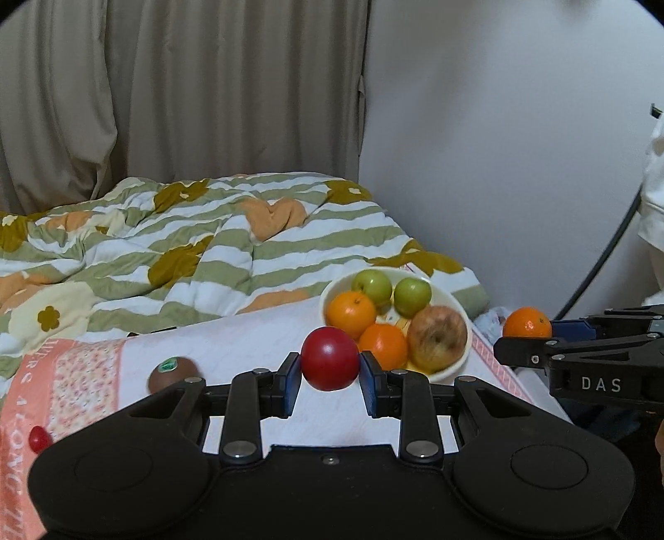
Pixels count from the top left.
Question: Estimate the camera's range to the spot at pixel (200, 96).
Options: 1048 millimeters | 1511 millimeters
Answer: 1048 millimeters

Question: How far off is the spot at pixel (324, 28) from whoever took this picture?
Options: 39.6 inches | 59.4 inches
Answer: 39.6 inches

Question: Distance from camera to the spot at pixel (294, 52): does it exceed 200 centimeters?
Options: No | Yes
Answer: No

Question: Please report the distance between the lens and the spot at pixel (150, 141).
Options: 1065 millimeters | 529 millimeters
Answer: 1065 millimeters

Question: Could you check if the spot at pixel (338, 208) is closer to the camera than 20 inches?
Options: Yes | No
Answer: No

